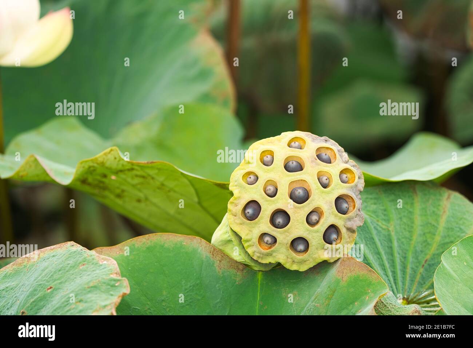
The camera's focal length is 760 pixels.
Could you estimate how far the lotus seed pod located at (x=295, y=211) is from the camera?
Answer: 52.4 cm.
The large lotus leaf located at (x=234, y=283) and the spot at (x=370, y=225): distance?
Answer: About 13.5 cm, straight-line.
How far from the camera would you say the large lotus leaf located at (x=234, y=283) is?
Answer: Estimated at 56.7 cm.
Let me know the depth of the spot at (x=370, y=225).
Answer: Approximately 63.1 cm.
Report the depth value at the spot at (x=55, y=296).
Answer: 53.4 cm, roughly.
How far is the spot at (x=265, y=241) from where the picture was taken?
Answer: The depth is 53.0 cm.
